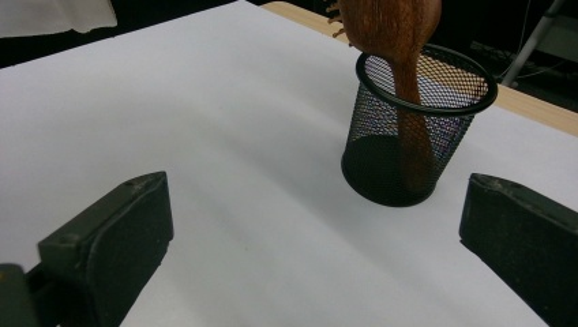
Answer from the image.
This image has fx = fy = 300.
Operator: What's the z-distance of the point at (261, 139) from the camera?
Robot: The depth is 29.3 centimetres.
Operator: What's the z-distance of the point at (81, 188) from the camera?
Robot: The depth is 24.7 centimetres.
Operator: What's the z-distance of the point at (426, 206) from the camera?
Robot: The depth is 24.0 centimetres.
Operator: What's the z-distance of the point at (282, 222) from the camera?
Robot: The depth is 22.9 centimetres.
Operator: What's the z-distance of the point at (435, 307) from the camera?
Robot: The depth is 18.7 centimetres.
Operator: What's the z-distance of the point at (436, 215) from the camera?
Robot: The depth is 23.4 centimetres.
